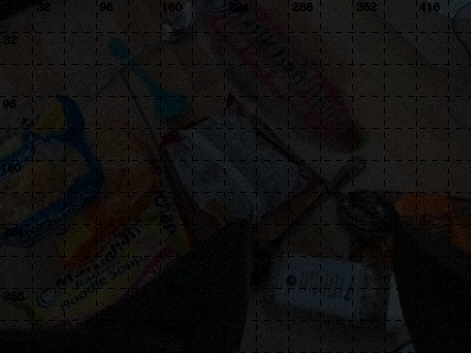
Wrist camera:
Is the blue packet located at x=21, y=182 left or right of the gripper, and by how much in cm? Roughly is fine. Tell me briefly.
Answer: Approximately 21 cm to the left.
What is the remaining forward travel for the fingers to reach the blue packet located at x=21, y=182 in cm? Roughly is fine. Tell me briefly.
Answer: 23 cm more.
